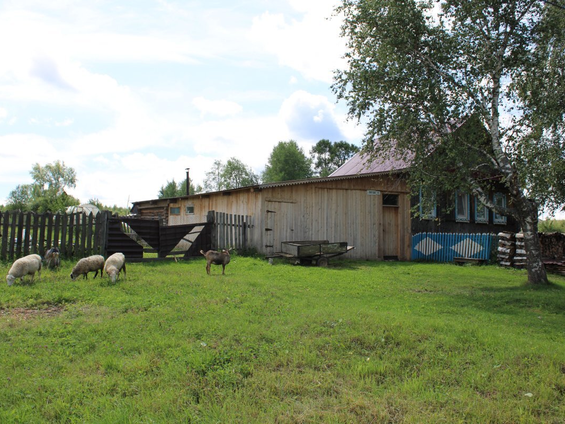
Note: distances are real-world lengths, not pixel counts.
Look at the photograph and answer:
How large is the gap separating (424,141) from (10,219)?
12.4 m

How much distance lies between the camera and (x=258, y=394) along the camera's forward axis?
4.00 meters

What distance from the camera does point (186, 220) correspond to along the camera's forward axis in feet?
73.1

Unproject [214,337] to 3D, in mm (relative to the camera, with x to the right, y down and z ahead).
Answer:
(-905, 1681, 5266)

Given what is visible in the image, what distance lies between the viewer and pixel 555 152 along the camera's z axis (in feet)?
38.9

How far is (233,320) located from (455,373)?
3118mm

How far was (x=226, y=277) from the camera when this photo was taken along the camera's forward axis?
1014 cm

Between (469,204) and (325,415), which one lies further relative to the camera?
(469,204)

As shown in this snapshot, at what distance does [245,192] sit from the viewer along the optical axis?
670 inches

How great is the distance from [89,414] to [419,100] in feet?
37.1

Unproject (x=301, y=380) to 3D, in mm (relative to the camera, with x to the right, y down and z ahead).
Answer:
(202, 1832, 4297)

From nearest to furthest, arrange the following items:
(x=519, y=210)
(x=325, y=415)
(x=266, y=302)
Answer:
(x=325, y=415)
(x=266, y=302)
(x=519, y=210)

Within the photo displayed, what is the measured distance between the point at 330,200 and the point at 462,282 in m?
6.93

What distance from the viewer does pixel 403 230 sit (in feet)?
63.4

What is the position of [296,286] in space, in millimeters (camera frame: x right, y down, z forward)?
(339, 1842, 9689)

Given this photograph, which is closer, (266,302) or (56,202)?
(266,302)

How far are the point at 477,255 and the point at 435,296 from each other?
9.90m

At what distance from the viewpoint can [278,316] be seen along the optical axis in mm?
6465

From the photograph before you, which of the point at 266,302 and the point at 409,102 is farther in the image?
the point at 409,102

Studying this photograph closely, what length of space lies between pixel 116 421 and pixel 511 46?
45.2ft

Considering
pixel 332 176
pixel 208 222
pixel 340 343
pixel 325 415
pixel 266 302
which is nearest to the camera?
pixel 325 415

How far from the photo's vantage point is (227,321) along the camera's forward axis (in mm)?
5927

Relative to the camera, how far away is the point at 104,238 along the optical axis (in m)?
12.2
